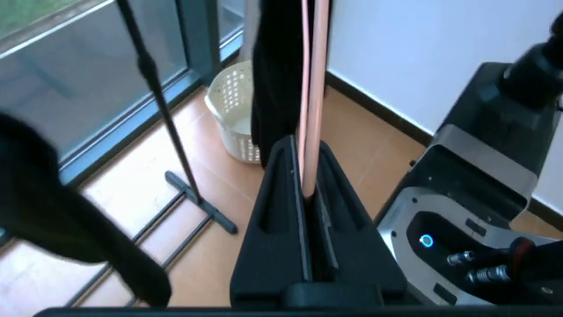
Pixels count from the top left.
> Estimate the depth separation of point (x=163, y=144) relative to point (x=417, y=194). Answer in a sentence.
Point (x=163, y=144) is 86.0 centimeters farther back.
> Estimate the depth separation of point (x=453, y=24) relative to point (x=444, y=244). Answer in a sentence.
Point (x=453, y=24) is 61.5 centimeters farther back.
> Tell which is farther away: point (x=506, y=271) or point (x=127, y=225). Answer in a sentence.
That would be point (x=127, y=225).
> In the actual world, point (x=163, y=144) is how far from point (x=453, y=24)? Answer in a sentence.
I get 123.2 centimeters.
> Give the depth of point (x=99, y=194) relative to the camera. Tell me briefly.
Estimated at 113.1 centimeters.
